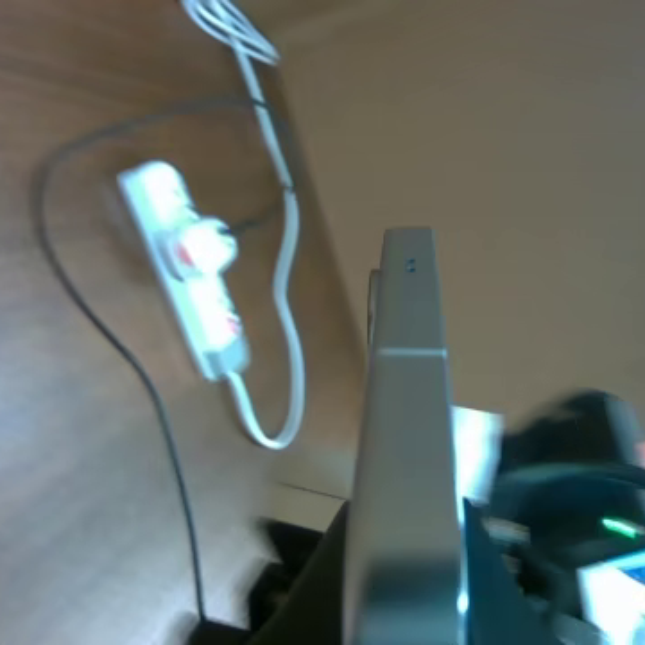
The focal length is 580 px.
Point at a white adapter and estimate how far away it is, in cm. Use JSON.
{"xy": [190, 242], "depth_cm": 49.4}
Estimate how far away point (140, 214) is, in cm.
50.5
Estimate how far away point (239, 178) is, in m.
0.692
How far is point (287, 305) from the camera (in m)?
0.745
